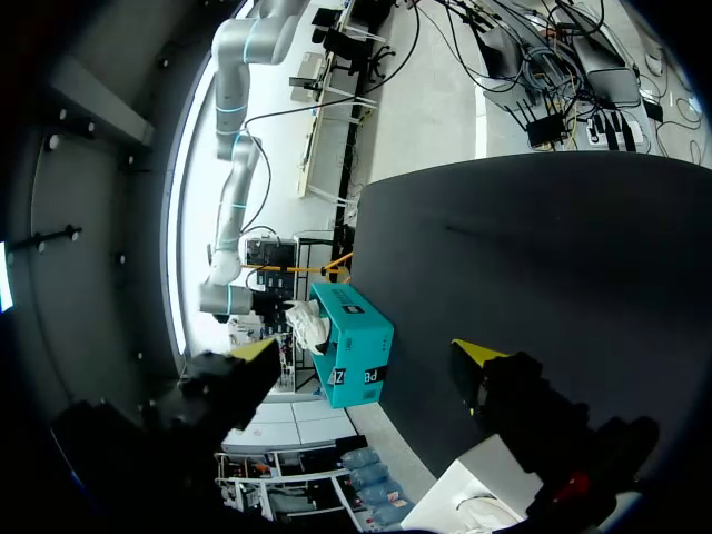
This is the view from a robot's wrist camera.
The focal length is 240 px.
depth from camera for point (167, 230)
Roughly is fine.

Approx. 2.25 meters

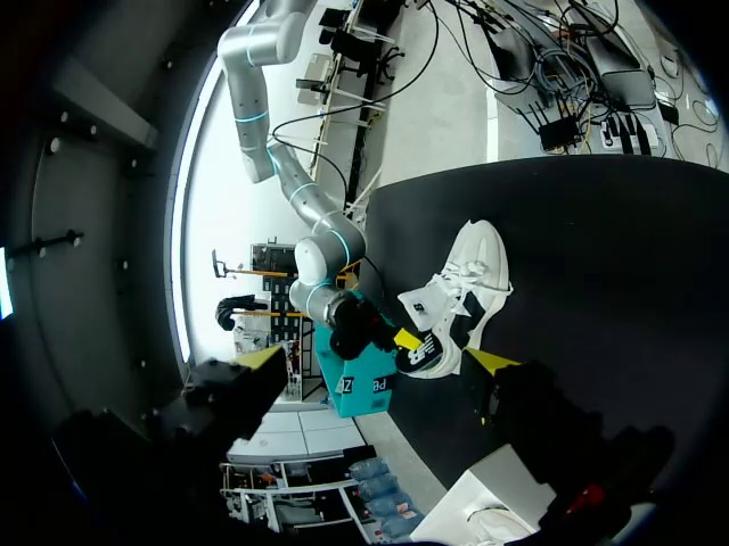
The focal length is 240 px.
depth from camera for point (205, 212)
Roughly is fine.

Approx. 2.57 meters

